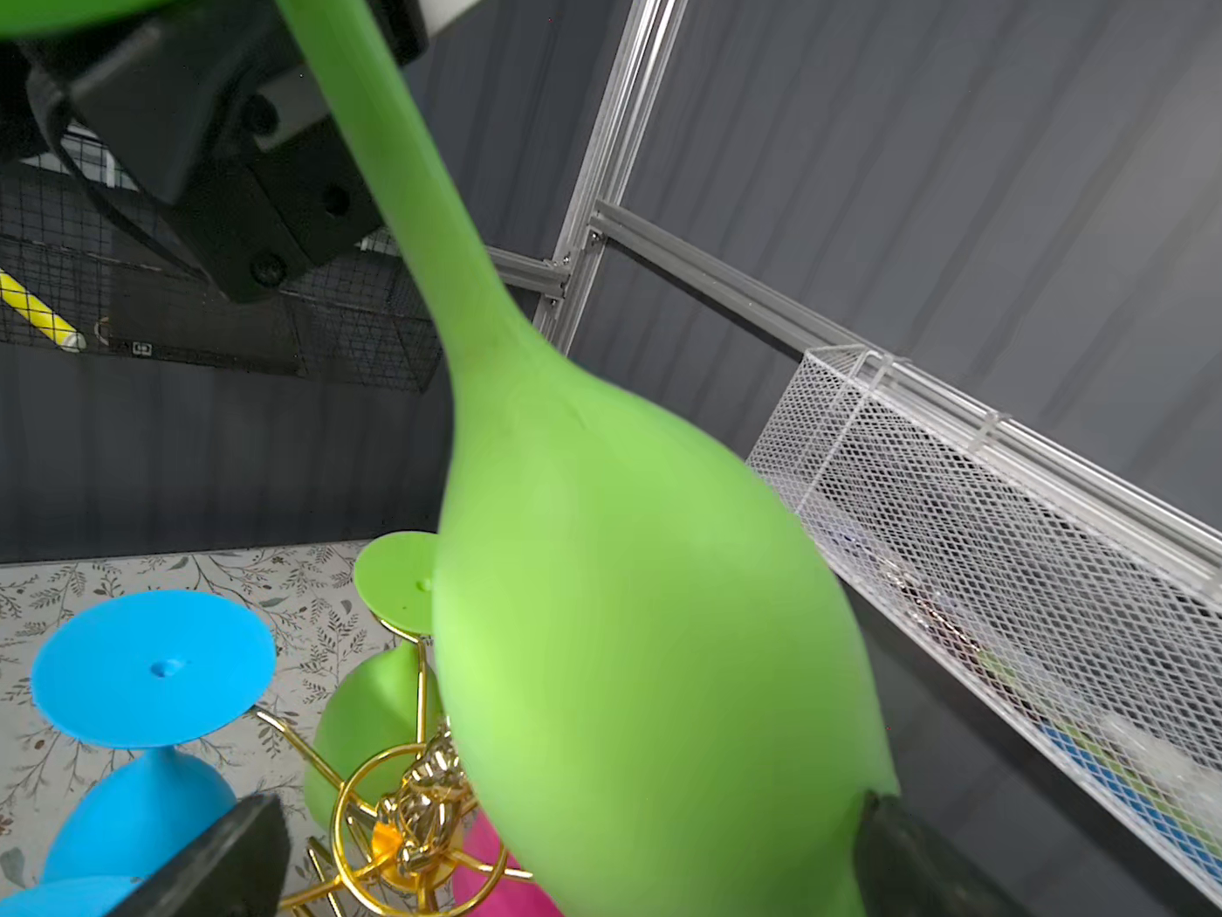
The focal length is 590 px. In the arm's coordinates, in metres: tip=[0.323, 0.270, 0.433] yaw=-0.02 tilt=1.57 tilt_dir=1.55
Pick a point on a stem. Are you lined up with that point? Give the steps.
Stem: pixel (485, 334)
Spot straight below the gripper: (567, 829)
Error right in the image: about -0.035 m
Error up in the image: about 0.013 m
Image right, in the arm's axes = (cos(yaw), sin(yaw)) = (cos(-0.02), sin(-0.02)) = (1.000, -0.020)
Image up, in the arm's axes = (-sin(yaw), cos(yaw)) = (0.020, 1.000)
Move = error right * image right + error up * image up = -0.035 * (1.000, -0.020) + 0.013 * (0.020, 1.000) = (-0.035, 0.014) m
New position = tip + move = (0.323, 0.270) + (-0.035, 0.014) = (0.288, 0.284) m
Distance to move = sqrt((-0.035)^2 + 0.014^2) = 0.038 m
Lined up (within 0.02 m)? 0.038 >= 0.02, so no
